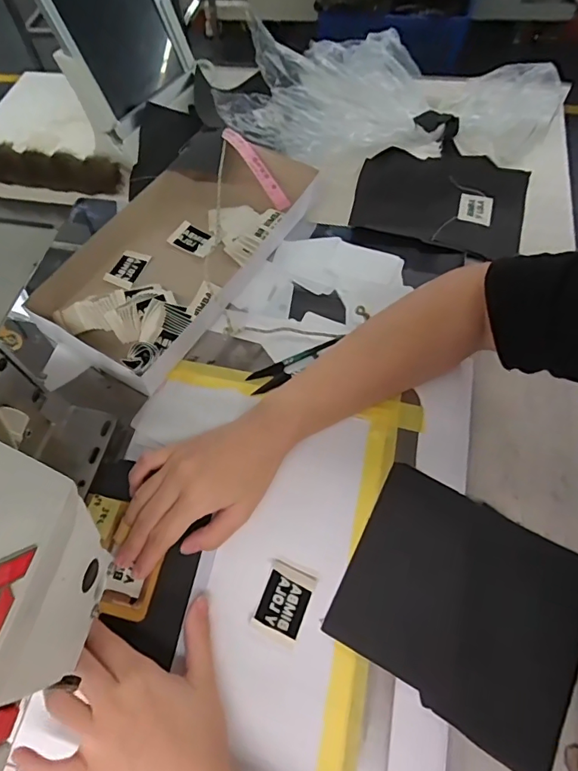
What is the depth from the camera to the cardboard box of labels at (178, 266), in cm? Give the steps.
Edges: (274, 152), (84, 369)
True size across the view: about 30.8 cm
Size in the image = sqrt((274 - 84)^2 + (369 - 152)^2) = 288 px
Focal length: about 470 px
Distance from the camera = focal length * true size / size in the image = 470 * 30.8 / 288 = 50.3 cm
